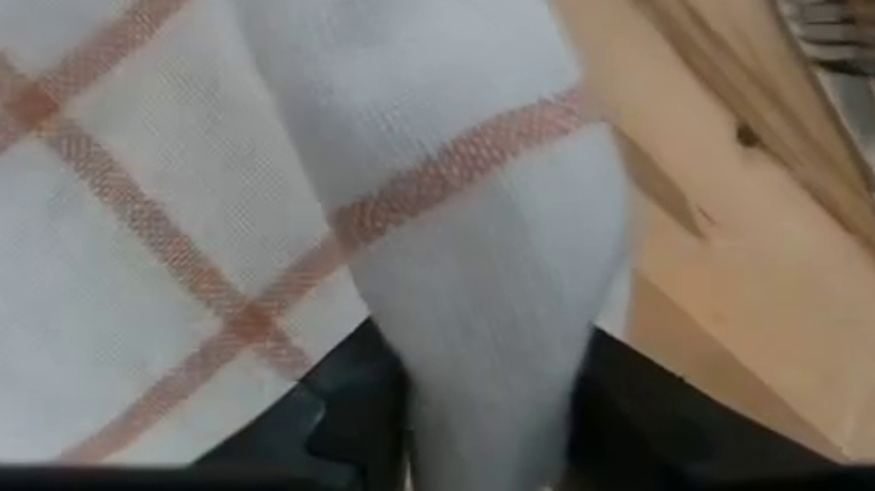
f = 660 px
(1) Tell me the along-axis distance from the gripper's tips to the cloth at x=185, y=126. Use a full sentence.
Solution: The along-axis distance from the fingertips to the cloth at x=185, y=126 works out to 59 millimetres.
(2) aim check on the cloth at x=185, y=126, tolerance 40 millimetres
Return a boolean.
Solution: False
